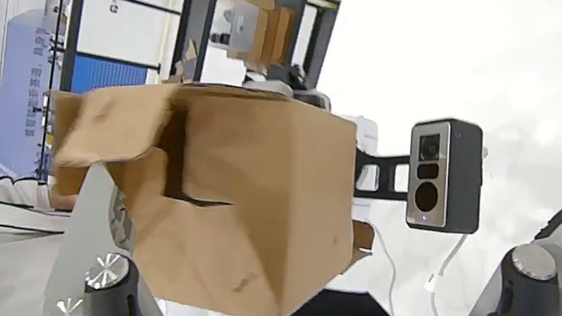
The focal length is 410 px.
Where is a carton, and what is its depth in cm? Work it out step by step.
Position in the image: (234, 203)
Edges: (196, 306), (210, 85)
Apparent size = √((210 − 196)² + (306 − 85)²) = 221 px
True size ≈ 8.4 cm
Distance = focal length × true size / apparent size = 410 × 8.4 / 221 = 15.6 cm
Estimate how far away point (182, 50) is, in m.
1.671
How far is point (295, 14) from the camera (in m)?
1.614
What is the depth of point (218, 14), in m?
1.688
